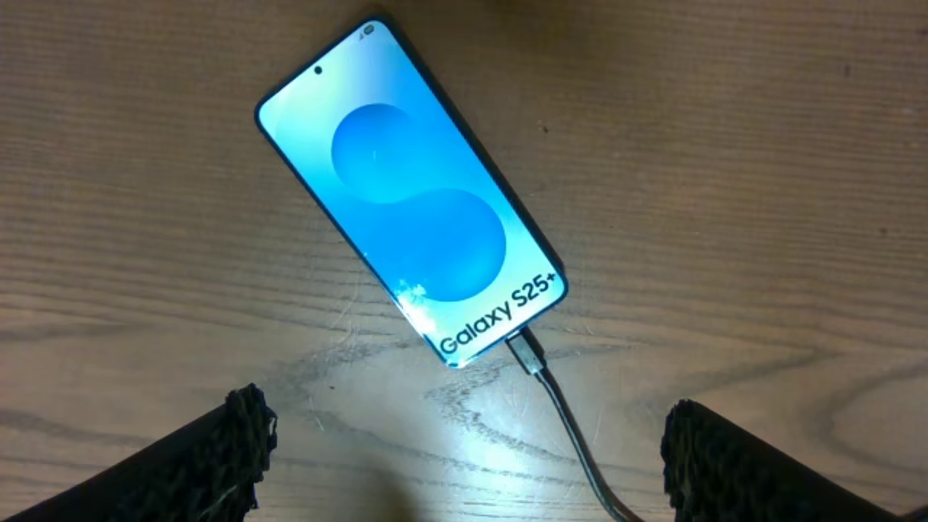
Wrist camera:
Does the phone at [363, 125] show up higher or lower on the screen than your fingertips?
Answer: higher
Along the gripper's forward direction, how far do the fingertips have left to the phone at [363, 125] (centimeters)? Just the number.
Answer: 14.7
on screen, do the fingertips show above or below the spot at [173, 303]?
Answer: below
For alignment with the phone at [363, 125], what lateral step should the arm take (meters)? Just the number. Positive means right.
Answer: -0.047
